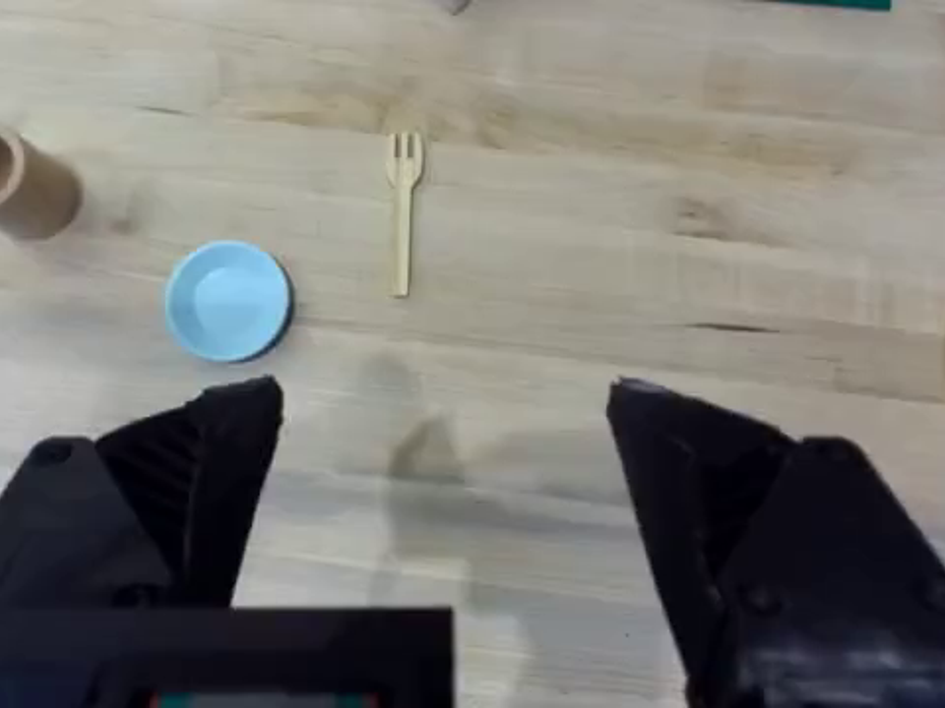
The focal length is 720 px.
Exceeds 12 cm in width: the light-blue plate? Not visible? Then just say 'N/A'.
no
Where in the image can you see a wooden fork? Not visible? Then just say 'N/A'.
[402, 207]
